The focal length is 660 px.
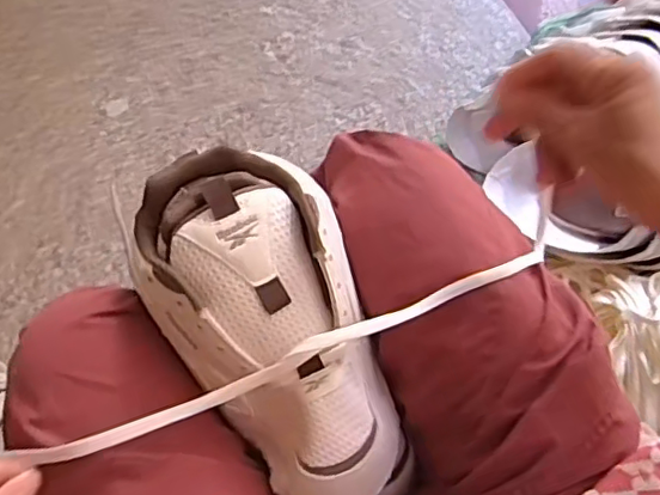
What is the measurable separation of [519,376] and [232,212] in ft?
0.64

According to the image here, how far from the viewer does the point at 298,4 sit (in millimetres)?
1101

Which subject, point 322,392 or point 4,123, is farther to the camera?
point 4,123

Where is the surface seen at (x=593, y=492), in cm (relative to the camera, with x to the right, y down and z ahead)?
(14.3, 13.1, 35.2)

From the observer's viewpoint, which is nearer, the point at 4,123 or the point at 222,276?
the point at 222,276

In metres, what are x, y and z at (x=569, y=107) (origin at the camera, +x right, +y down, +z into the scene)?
(0.132, -0.078, 0.348)

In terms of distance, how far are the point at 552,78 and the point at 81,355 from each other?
31.7 cm

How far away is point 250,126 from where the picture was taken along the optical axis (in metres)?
1.02

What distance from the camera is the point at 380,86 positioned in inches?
40.31

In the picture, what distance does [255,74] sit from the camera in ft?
3.46

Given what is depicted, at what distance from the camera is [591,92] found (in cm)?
33.7

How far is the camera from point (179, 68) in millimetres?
1076

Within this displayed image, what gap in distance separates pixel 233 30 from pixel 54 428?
829mm

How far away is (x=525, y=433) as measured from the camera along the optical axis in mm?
376

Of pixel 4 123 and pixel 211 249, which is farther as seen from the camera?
pixel 4 123

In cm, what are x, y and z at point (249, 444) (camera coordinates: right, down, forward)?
(-4.9, 12.5, 44.4)

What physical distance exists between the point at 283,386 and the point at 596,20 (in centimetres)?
78.3

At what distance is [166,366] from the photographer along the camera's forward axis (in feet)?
1.42

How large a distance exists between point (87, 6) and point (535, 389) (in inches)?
40.65

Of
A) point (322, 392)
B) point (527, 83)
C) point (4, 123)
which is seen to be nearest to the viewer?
point (527, 83)

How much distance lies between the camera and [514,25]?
3.397ft

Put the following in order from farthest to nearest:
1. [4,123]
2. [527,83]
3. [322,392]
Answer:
[4,123]
[322,392]
[527,83]

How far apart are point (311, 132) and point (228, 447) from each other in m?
0.64
